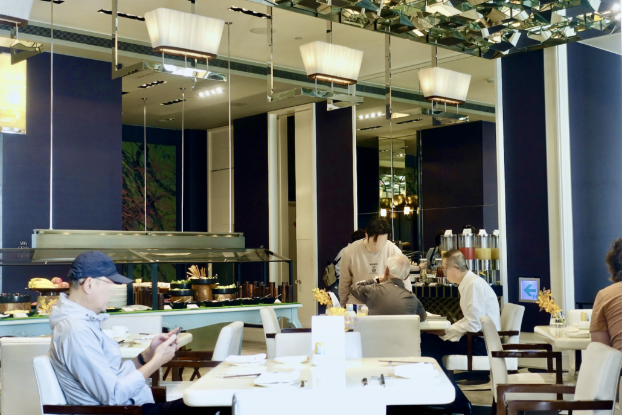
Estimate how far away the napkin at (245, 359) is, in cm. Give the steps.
Edge pixels: (224, 360), (266, 357)
Physical size ≈ 18.4 cm
Apparent size = √((266 - 224)² + (360 - 357)²) = 42 px
Focal length ≈ 880 px
Depth = focal length × physical size / apparent size = 880 × 18.4 / 42 = 385.5 cm
